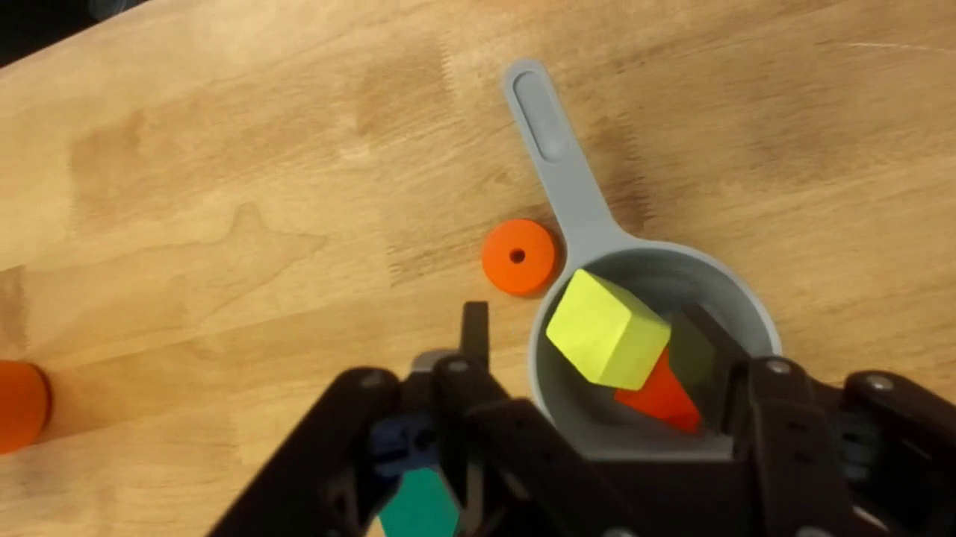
Jaw opening for the orange disc located at (519, 252) in inches? Digits only. 1.4
Which is at less depth: the grey cup or the orange disc located at (519, 252)? grey cup
Could you estimate how far the red block located at (662, 400) is from the camera in inches? Digits only. 8.3
I'd like to know which is nearer the camera: the faceted yellow block located at (606, 330) or the green block located at (420, 513). faceted yellow block
